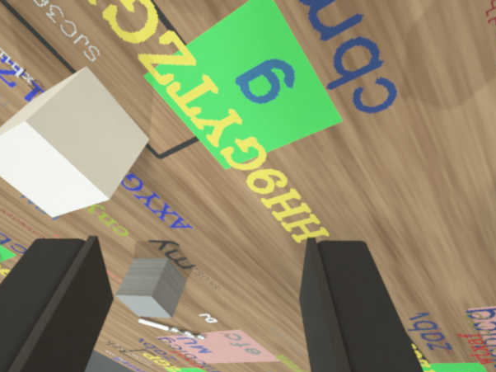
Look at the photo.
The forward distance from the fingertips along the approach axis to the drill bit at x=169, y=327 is 10.0 cm.
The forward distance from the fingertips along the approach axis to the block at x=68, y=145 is 2.4 cm.
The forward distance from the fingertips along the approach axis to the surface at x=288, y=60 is 3.2 cm.
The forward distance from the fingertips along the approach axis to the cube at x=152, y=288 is 5.8 cm.
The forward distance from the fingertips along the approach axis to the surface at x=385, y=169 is 3.3 cm.
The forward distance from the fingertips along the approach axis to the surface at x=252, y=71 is 3.5 cm.
